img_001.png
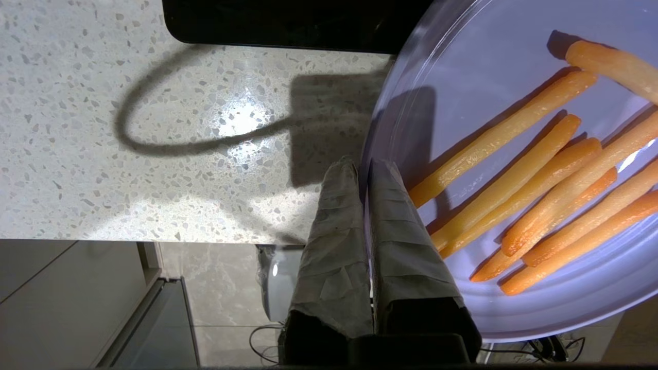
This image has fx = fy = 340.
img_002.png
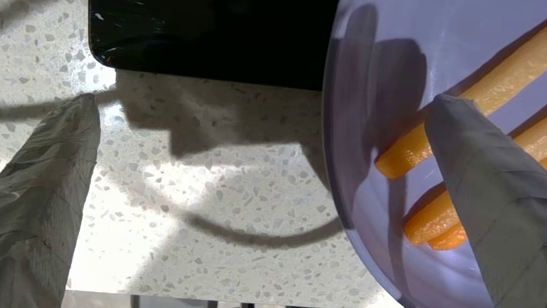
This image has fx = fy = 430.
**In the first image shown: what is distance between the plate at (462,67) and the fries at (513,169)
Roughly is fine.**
5 centimeters.

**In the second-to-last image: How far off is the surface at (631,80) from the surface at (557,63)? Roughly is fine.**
3 centimeters.

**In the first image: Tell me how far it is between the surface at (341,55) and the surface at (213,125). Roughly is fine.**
7 centimeters.

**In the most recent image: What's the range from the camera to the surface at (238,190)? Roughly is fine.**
16 centimeters.

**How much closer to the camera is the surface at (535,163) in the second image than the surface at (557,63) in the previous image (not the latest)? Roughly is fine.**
4 centimeters.

